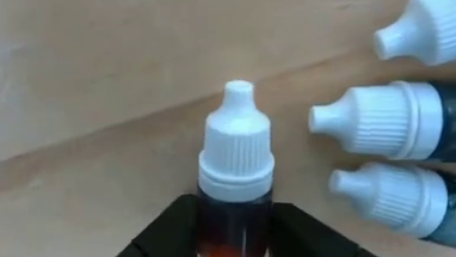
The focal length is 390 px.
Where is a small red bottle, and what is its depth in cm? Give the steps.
Pixel: (236, 160)
Edge pixels: (200, 175), (272, 178)
Apparent size = √((272 − 200)² + (178 − 175)²) = 72 px
Real size ≈ 1.7 cm
Distance = focal length × real size / apparent size = 390 × 1.7 / 72 = 9.2 cm
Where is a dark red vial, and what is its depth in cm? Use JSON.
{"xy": [234, 222], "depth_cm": 9.5}
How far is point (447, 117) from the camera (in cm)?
7.9
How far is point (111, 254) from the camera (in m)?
0.120
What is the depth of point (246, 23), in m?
0.084
